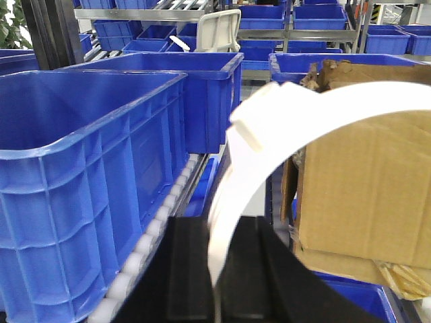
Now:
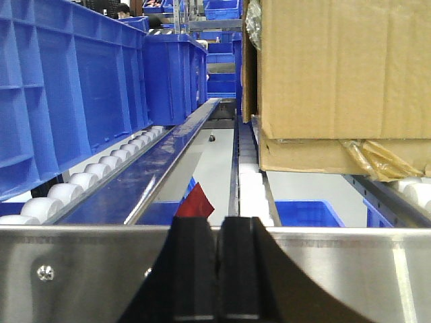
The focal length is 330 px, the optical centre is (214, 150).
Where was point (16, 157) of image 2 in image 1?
[87, 277]
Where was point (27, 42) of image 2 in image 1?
[95, 170]
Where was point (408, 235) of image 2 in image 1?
out of view
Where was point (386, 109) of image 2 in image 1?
[419, 241]
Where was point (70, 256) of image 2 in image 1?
out of view
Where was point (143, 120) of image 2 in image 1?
[181, 158]
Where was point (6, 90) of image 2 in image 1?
[80, 227]
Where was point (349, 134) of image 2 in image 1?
[381, 257]
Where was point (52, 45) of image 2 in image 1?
[113, 157]
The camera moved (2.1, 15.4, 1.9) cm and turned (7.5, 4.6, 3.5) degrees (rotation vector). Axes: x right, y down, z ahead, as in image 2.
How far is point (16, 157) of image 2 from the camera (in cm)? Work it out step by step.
Match in image 1: (87, 277)
Lens distortion: small
Corrected for the turn = (87, 277) rotated by (-7.5, -4.6, -3.5) degrees = (56, 345)
Parallax in y = 345 − 157 = 188 px
Pixels from centre = 345 − 150 = 195 px
Depth = (focal length × move down − pixels from centre × move ahead) ÷ parallax = (330 × 15.4 − 195 × 1.9) ÷ 188 = (5082 − 370.5) ÷ 188 = 4711.5 ÷ 188 = 25.1 cm
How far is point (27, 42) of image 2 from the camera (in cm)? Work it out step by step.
Match in image 1: (95, 170)
Lens distortion: small
Corrected for the turn = (95, 170) rotated by (-7.5, -4.6, -3.5) degrees = (64, 224)
Parallax in y = 224 − 42 = 182 px
Pixels from centre = 224 − 150 = 74 px
Depth = (focal length × move down − pixels from centre × move ahead) ÷ parallax = (330 × 15.4 − 74 × 1.9) ÷ 182 = (5082 − 140.6) ÷ 182 = 4941.4 ÷ 182 = 27.2 cm
